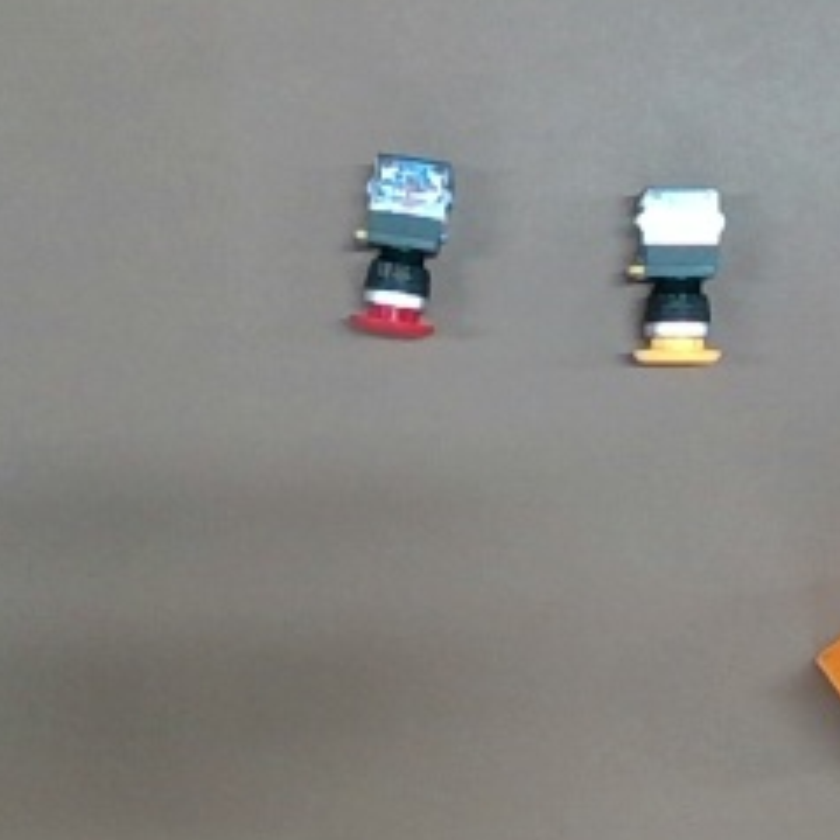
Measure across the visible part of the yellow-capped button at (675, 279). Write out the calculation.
True size ≈ 7.9 cm
Opposite edges: (673, 366), (678, 188)
Size in the image = sqrt((678 - 673)^2 + (366 - 188)^2) = 178 px
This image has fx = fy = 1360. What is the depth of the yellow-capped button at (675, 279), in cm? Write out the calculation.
Distance from the camera = focal length * true size / size in the image = 1360 * 7.9 / 178 = 60.4 cm
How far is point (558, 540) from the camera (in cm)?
64.1
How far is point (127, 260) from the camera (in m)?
0.630
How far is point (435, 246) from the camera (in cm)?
60.1
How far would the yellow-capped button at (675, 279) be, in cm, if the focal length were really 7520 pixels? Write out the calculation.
Distance from the camera = focal length * true size / size in the image = 7520 * 7.9 / 178 = 333.8 cm
